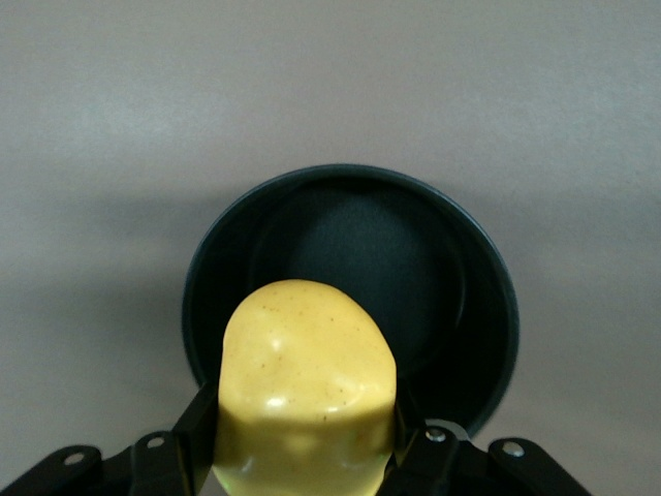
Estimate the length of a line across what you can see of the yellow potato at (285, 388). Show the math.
Actual span ≈ 6.1 cm
Endpoints: (219, 385), (396, 395)
Span in the image = √((396 − 219)² + (395 − 385)²) = 177 px
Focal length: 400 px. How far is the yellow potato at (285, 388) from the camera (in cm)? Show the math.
Distance from the camera = focal length × actual span ÷ span in the image = 400 × 6.1 ÷ 177 = 13.8 cm
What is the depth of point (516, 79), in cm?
24.8
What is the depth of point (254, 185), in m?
0.283
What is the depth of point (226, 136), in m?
0.279
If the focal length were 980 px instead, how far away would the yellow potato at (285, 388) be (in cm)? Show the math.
Distance from the camera = focal length × actual span ÷ span in the image = 980 × 6.1 ÷ 177 = 33.8 cm
